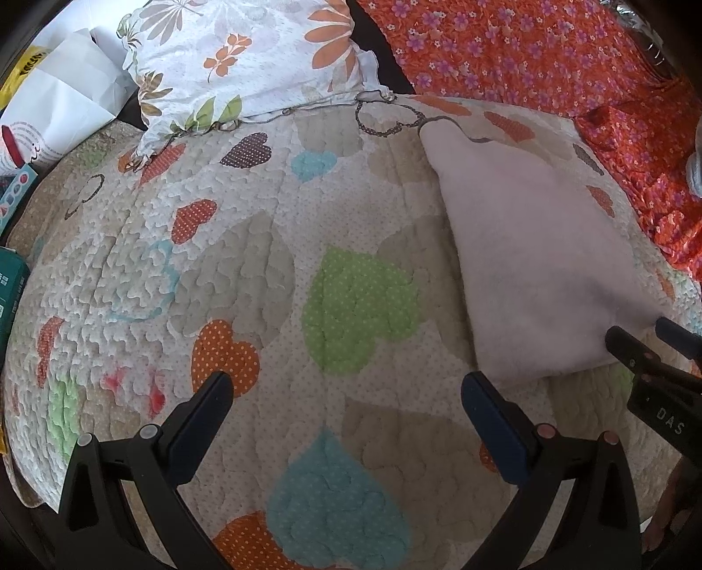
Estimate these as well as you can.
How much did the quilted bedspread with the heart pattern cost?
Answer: The photo doesn't show what the bedspread cost, so I can't tell.
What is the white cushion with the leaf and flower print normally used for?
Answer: Resting the head on
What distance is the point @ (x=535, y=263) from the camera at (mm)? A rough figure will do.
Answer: 129
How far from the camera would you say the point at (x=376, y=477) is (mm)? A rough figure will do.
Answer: 123
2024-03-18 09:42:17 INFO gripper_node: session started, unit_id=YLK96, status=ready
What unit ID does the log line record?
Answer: The log line records the unit ID YLK96.
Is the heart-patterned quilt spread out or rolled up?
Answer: Spread out
